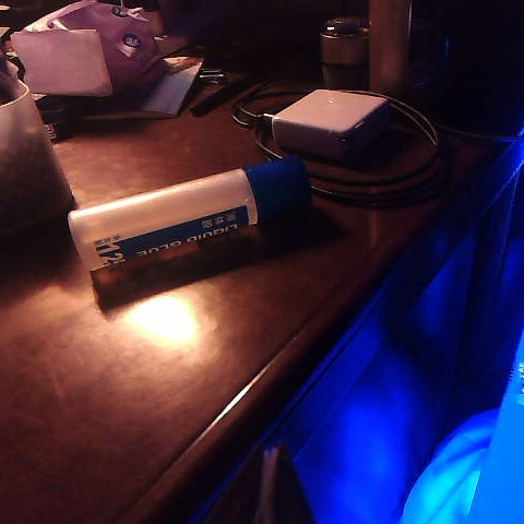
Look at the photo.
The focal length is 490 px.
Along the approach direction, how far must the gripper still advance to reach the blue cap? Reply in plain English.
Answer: Estimated 24.1 cm.
